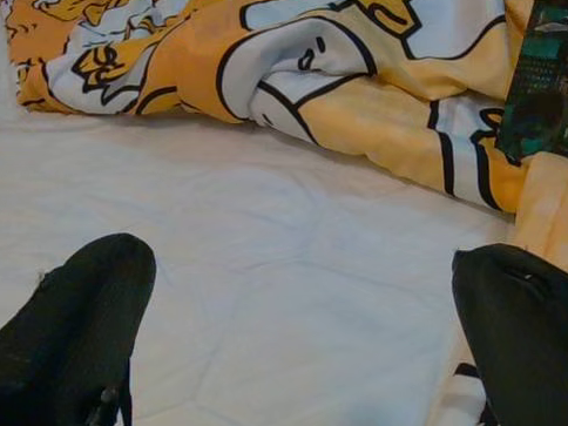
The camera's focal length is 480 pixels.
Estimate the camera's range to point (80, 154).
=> Close to 47.1 cm.
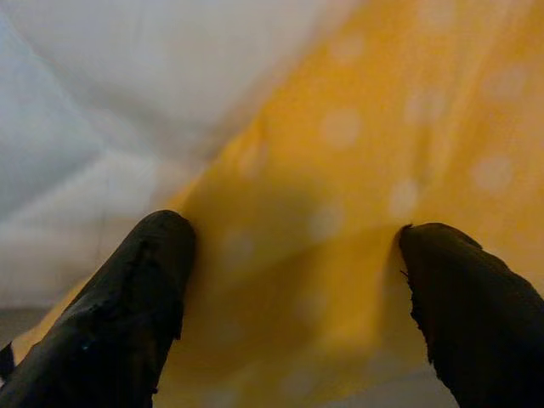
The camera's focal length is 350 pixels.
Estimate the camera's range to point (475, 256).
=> Close to 7.7 cm.
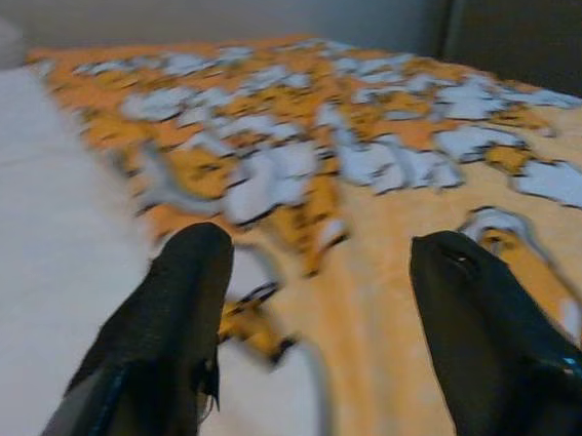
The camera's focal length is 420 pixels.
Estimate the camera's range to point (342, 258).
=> Close to 34.8 cm.
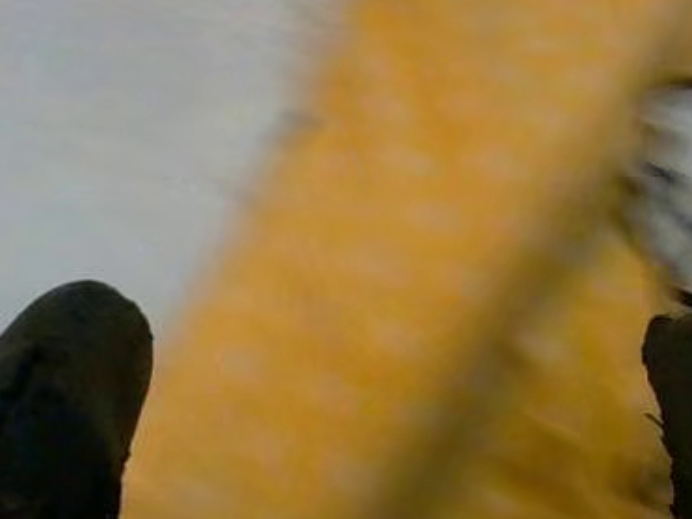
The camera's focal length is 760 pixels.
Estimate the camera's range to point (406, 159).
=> Close to 27.6 cm.
